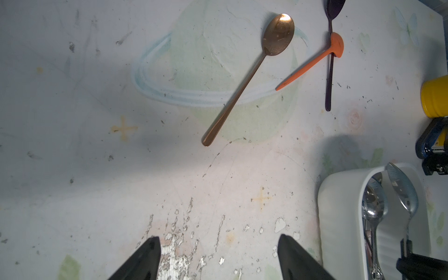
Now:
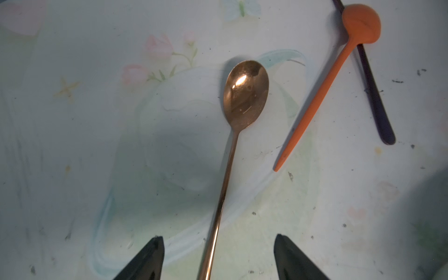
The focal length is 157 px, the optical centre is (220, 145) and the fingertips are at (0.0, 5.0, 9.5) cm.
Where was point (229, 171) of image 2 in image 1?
[253, 74]
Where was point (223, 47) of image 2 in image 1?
[273, 4]
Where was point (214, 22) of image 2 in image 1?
out of view
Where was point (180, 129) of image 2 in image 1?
[233, 29]
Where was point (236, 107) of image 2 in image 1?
[276, 32]
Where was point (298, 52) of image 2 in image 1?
[306, 37]
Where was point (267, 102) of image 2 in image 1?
[287, 47]
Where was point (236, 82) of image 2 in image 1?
[282, 18]
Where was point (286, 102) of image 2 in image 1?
[293, 58]
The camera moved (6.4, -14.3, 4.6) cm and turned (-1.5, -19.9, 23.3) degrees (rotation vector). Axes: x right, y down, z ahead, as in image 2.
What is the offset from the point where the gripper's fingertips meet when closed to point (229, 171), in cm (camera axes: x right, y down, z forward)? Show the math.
In image 1: (253, 74)
Lens distortion: small
Without the rotation = (253, 74) rotated by (1.5, 19.9, -23.3) degrees = (278, 41)
Shift in y = 41 - 171 = -130 px
Pixels from centre = 41 - 145 = -104 px
Depth = (focal length * move down - pixels from centre * move ahead) / shift = (157 * (-14.3) - (-104) * 4.6) / (-130) = (-2245.1 - (-478.4)) / (-130) = -1766.7 / (-130) = 13.6 cm
Right of the camera ~ 0.8 cm
Down from the camera ~ 2.1 cm
Offset = (right, down, depth) - fingertips = (0.8, 2.1, 13.6) - (0.0, 5.0, 9.5) = (0.8, -2.9, 4.1) cm
Between the fingers? no
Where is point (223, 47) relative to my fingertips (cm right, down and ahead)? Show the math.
In image 1: (273, 4)
Lens distortion: small
Without the rotation = (273, 4) rotated by (1.5, 19.9, -23.3) degrees = (268, -45)
Shift in y = -45 - 47 = -92 px
Pixels from centre = -45 - 145 = -190 px
Depth = (focal length * move down - pixels from centre * move ahead) / shift = (157 * (-14.3) - (-190) * 4.6) / (-92) = (-2245.1 - (-874)) / (-92) = -1371.1 / (-92) = 14.9 cm
Right of the camera ~ 0.3 cm
Down from the camera ~ -8.7 cm
Offset = (right, down, depth) - fingertips = (0.3, -8.7, 14.9) - (0.0, 5.0, 9.5) = (0.3, -13.7, 5.4) cm
Between the fingers? no
